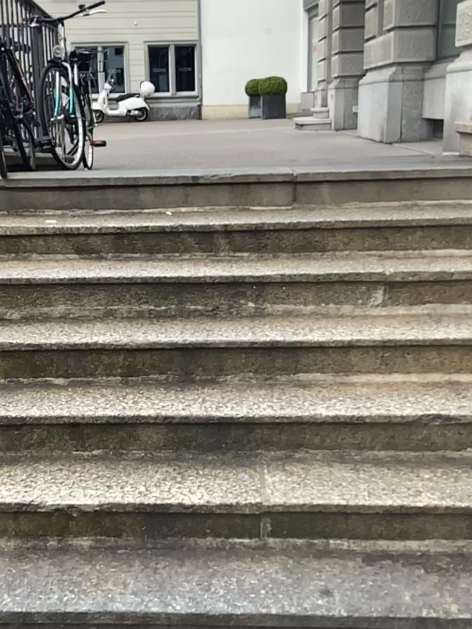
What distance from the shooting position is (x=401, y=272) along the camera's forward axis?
147 inches

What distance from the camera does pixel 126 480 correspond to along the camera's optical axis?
289 cm

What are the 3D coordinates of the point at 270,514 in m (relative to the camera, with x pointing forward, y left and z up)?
(2.82, -0.11, -0.63)

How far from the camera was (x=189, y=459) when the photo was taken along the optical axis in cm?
298

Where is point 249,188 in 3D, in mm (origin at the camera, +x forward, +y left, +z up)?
(4128, -58, 576)

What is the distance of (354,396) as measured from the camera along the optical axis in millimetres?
3158

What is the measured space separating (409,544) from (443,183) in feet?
6.16

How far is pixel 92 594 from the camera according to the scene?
255 centimetres

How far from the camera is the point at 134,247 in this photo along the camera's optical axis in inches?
154

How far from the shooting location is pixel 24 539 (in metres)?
2.76

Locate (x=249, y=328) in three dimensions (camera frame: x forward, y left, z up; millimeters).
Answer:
(3429, -48, -52)

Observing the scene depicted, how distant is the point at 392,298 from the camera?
3.60 metres

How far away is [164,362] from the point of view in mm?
3360
